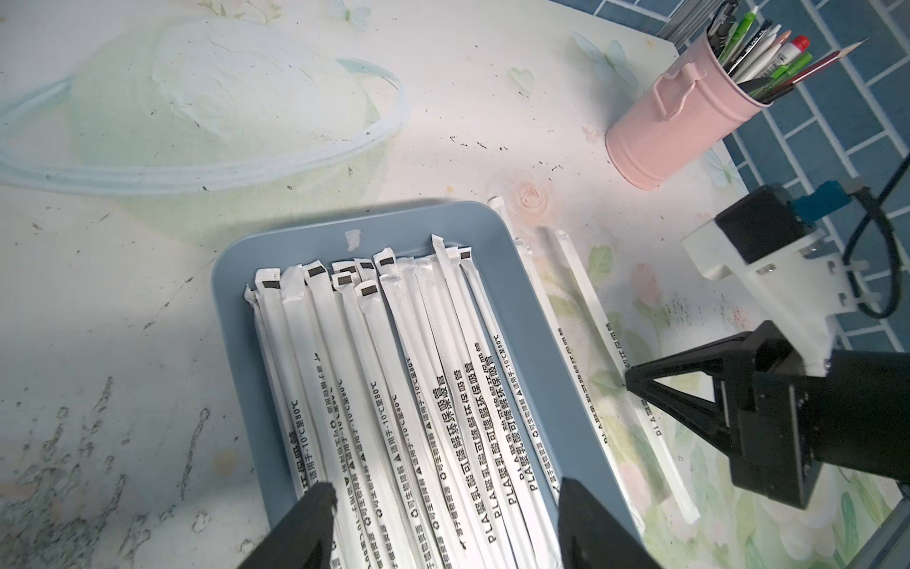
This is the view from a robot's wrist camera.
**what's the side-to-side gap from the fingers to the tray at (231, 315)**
Left by 113 mm

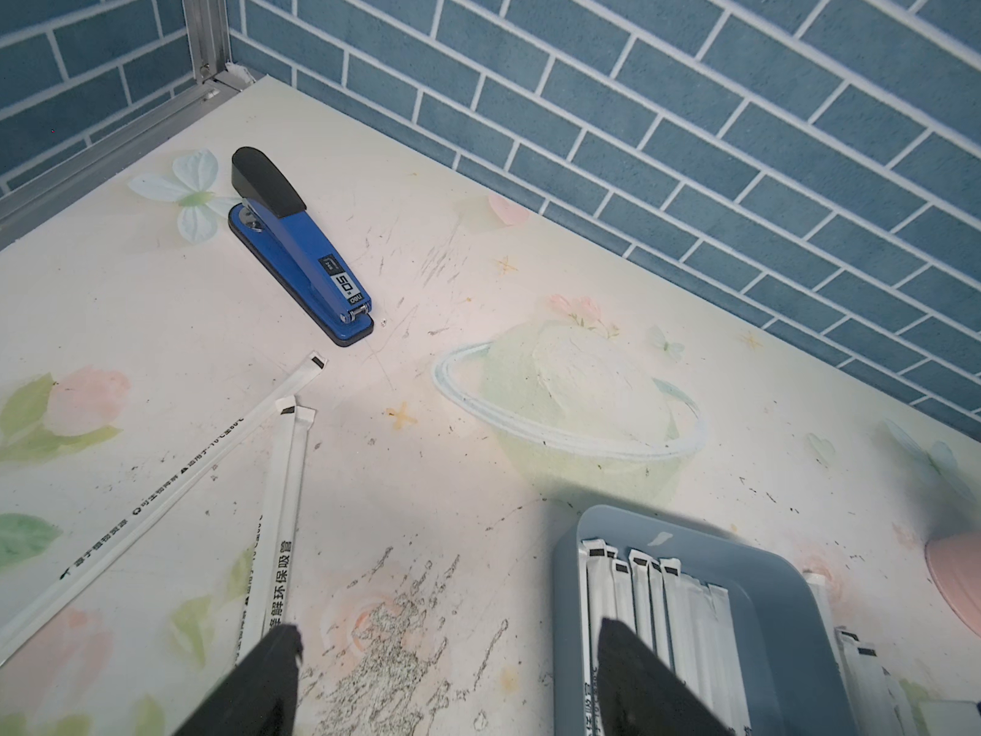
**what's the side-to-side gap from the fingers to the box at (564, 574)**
Right by 76 mm

